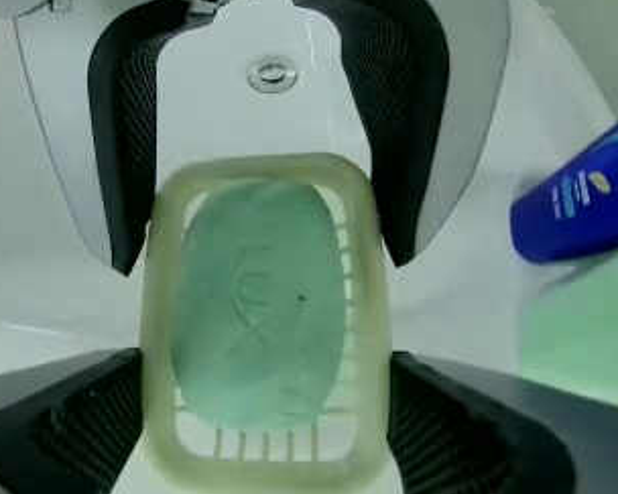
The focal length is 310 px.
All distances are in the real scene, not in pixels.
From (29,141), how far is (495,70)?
37.4cm

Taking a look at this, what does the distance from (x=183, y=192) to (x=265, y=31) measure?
1.273 ft

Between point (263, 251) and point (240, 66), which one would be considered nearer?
point (263, 251)

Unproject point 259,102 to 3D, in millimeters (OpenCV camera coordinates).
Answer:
(-56, -169, 330)

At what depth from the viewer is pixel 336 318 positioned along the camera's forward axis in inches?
3.31

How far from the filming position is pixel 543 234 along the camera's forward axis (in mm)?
154

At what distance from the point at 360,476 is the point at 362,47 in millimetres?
132

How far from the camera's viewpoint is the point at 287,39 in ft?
1.185

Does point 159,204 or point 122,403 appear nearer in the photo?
point 122,403

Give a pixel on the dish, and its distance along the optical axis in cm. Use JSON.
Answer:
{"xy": [267, 476], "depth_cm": 8.0}

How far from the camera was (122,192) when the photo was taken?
0.079m

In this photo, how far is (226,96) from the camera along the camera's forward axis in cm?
32.7

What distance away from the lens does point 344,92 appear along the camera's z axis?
32.3 cm

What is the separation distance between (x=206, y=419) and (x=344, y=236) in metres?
0.069

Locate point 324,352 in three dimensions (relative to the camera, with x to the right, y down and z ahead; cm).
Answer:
(0.4, 2.8, 8.2)

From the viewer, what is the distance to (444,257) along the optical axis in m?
0.173

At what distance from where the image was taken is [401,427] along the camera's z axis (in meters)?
0.080
